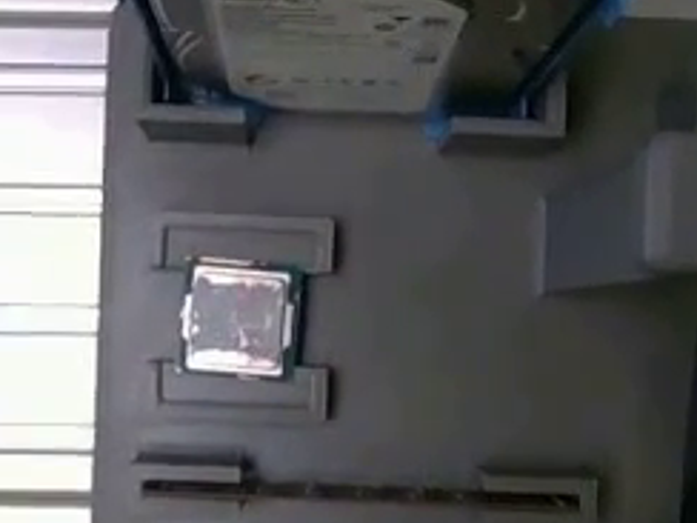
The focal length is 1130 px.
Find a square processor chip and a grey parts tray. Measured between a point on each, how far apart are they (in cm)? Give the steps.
Square processor chip: pixel (238, 324), depth: about 35.4 cm
Grey parts tray: pixel (461, 458), depth: about 36.7 cm
Difference across the image: about 8.3 cm
Depth difference = 36.7 - 35.4 = 1.3 cm
Total distance = sqrt(difference across the image^2 + depth difference^2) = sqrt(8.3^2 + 1.3^2) = 8.4 cm
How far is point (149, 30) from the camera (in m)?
0.285
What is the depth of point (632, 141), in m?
0.365
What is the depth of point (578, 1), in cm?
24.7
